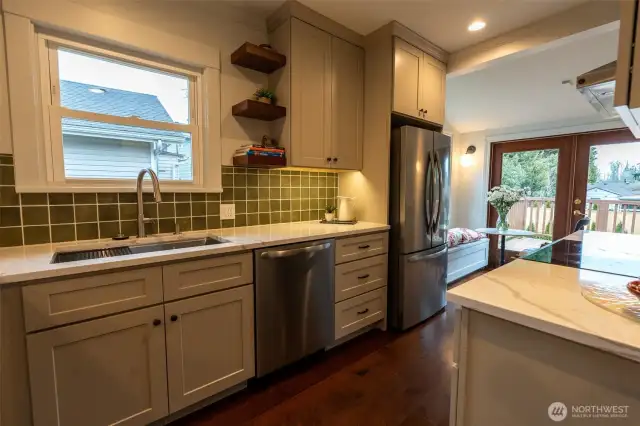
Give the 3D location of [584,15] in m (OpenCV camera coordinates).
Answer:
(1.84, -1.38, 2.06)

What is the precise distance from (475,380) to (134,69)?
2.40m

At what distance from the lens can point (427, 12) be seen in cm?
218

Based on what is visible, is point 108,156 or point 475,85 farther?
point 475,85

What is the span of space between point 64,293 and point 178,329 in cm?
49

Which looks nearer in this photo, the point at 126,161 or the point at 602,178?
the point at 126,161

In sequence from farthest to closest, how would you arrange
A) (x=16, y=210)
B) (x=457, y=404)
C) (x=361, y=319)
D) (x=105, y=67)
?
(x=361, y=319) > (x=105, y=67) > (x=16, y=210) > (x=457, y=404)

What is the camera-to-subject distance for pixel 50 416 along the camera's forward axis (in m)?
1.17

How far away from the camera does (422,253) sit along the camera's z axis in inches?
101

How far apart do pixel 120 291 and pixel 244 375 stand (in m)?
0.82

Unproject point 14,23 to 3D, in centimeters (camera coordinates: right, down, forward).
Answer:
(-151, -93, 146)

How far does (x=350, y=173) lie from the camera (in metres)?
2.79

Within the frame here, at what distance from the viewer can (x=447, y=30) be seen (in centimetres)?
242

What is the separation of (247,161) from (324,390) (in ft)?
5.06

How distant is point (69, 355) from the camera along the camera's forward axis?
1.19 metres

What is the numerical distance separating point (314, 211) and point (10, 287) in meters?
2.04

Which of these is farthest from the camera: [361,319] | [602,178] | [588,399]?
[602,178]

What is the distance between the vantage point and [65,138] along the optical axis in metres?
1.67

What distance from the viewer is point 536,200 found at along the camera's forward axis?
423 cm

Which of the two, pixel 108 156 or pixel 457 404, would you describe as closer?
pixel 457 404

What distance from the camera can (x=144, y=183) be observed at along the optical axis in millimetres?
1883

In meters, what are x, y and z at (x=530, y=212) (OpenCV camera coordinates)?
(3.10, -0.01, 4.34)

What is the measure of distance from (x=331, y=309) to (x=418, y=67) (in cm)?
216
